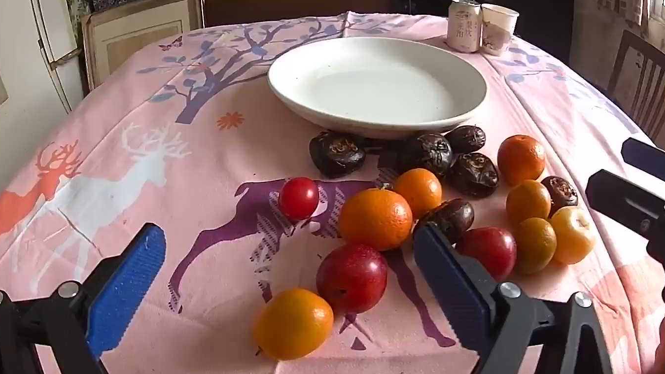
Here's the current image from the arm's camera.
Q1. What would you say the width of the small red fruit located at (299, 196) is (cm)? Round it. Answer in JSON.
A1. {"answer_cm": 3}

Q2. What's the depth of the drink can located at (464, 34) in this frame (cm)? Round it. Answer in JSON.
A2. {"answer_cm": 44}

